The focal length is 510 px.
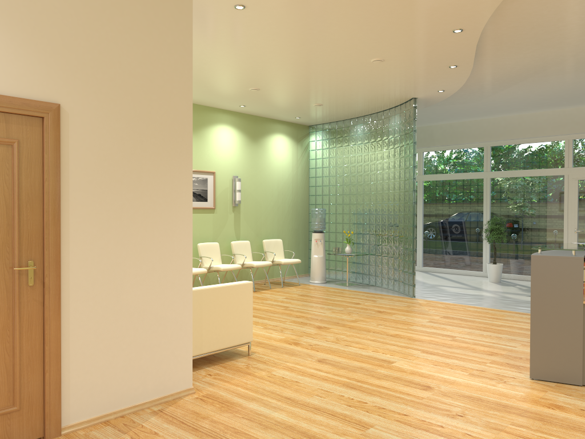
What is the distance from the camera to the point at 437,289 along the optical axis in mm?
9449

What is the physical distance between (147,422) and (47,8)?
9.09 feet

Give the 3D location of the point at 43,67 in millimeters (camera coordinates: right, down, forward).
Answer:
(-1550, -948, 3155)

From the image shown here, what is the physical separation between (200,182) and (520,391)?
6.46 meters

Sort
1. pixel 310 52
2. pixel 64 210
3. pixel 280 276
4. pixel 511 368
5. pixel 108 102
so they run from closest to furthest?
pixel 64 210 < pixel 108 102 < pixel 511 368 < pixel 310 52 < pixel 280 276

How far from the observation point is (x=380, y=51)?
6038 mm

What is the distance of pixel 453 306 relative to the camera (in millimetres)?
7738

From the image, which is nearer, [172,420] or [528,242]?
[172,420]

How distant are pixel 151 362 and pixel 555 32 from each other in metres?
5.54

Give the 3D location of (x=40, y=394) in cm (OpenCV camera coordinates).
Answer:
(-158, 109, 318)

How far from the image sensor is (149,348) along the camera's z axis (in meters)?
3.73

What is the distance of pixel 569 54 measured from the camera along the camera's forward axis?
660 centimetres

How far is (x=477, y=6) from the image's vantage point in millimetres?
4687

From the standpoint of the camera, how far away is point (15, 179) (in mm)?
3047

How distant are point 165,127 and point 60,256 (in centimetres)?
121

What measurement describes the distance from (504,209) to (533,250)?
1053 millimetres

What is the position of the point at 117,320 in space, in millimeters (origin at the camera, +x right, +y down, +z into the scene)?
(-1224, 709, 3540)

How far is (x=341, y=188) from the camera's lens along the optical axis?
34.9 feet

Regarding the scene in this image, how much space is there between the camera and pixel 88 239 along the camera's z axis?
3.38 meters

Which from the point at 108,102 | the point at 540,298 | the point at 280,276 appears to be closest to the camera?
the point at 108,102

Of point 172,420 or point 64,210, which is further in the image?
point 172,420

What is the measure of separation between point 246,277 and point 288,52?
5.08 meters
